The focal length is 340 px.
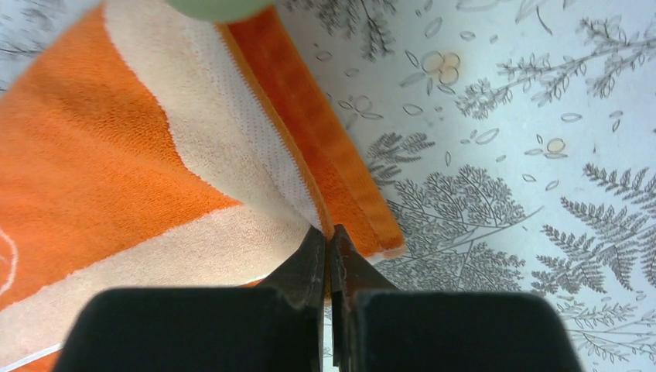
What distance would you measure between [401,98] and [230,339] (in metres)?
0.149

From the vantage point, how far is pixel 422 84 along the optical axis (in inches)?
6.17

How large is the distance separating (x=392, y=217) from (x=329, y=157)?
0.167 feet

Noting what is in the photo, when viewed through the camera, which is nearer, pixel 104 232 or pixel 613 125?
pixel 613 125

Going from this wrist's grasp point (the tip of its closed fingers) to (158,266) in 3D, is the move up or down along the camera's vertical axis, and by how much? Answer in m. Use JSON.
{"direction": "down", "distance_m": 0.035}

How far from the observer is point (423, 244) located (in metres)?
0.200

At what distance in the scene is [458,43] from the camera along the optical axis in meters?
0.146

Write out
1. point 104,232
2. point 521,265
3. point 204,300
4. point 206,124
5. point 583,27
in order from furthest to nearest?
point 104,232
point 521,265
point 206,124
point 583,27
point 204,300

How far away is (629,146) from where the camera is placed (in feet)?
0.508

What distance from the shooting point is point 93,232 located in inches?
9.01

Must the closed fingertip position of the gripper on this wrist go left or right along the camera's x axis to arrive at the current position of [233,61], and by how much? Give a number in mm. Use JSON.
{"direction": "left", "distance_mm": 44}

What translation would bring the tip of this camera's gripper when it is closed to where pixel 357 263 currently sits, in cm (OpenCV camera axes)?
(0.8, 0.4, -5.3)

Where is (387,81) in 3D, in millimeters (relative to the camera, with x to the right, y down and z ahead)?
(27, -51, 159)

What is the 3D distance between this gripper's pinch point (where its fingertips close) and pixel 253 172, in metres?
0.055

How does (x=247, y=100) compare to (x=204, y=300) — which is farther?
(x=247, y=100)

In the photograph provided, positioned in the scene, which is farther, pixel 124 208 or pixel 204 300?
pixel 124 208

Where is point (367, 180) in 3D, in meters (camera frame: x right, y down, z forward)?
(0.020, -0.006, 0.183)

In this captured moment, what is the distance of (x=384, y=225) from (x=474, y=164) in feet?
0.193

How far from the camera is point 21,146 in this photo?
201 millimetres

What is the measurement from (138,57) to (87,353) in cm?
17.2

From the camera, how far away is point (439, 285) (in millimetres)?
213

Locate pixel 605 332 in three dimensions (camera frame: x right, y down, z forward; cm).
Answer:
(17.3, 9.0, 20.9)

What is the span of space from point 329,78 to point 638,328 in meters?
0.238

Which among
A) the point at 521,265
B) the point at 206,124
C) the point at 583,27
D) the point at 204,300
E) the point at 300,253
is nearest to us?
the point at 204,300

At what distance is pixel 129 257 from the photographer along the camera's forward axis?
234mm

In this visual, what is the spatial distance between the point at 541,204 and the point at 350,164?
0.103m

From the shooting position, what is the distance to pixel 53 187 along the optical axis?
21.4cm
